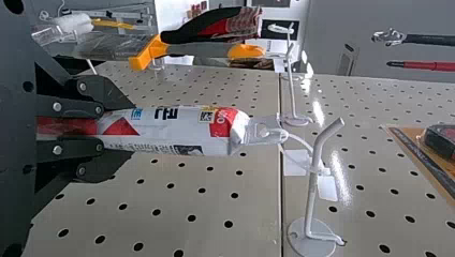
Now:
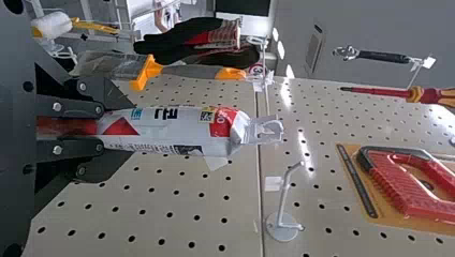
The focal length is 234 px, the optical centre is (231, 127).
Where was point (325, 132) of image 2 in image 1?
[367, 126]
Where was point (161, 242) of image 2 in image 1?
[138, 247]
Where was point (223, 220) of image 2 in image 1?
[227, 223]
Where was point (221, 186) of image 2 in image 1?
[229, 182]
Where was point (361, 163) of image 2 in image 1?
[433, 146]
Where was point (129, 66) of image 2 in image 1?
[131, 45]
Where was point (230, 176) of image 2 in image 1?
[241, 170]
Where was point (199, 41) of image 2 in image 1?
[215, 31]
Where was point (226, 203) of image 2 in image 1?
[234, 203]
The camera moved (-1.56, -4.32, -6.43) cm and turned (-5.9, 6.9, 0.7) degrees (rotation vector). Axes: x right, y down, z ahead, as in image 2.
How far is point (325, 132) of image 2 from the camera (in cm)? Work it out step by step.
Match in image 1: (367, 126)
Lens distortion: small
Corrected for the turn = (367, 126) rotated by (5.9, -6.9, -0.7) degrees = (332, 101)
Parallax in y = 101 − 132 = -31 px
Pixels from centre = 101 − 127 = -26 px
Depth = (focal length × move down − pixels from centre × move ahead) / parallax = (234 × (-4.32) − (-26) × (-6.43)) / (-31) = (-1010.88 − 167.18) / (-31) = -1178.06 / (-31) = 38.0 cm
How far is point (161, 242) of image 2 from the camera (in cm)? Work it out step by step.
Match in image 1: (138, 247)
Lens distortion: small
Corrected for the turn = (138, 247) rotated by (5.9, -6.9, -0.7) degrees = (110, 225)
Parallax in x = 110 − 161 = -51 px
Pixels from centre = 110 − 231 = -121 px
Depth = (focal length × move right − pixels from centre × move ahead) / parallax = (234 × (-1.56) − (-121) × (-6.43)) / (-51) = (-365.04 − 778.03) / (-51) = -1143.07 / (-51) = 22.4 cm
